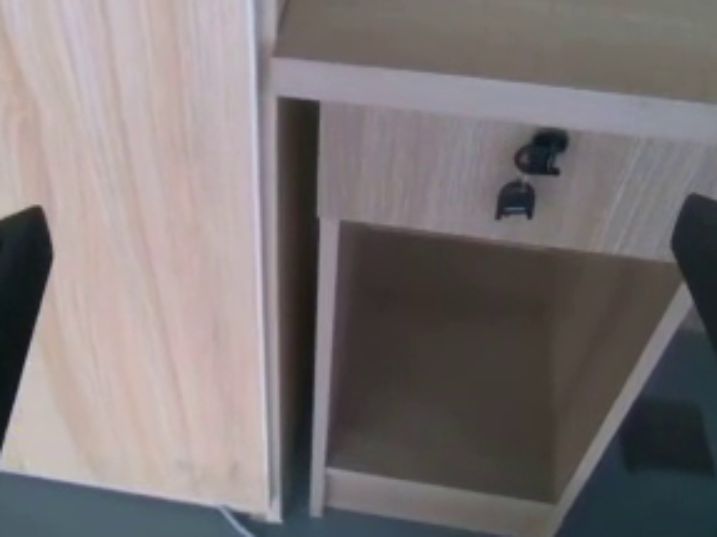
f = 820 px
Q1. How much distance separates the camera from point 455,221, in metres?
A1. 0.586 m

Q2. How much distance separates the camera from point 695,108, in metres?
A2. 0.491 m

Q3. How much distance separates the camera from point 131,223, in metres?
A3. 0.595 m

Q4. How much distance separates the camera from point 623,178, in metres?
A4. 0.549 m

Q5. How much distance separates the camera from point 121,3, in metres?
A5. 0.460 m

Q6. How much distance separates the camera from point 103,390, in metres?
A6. 0.765 m

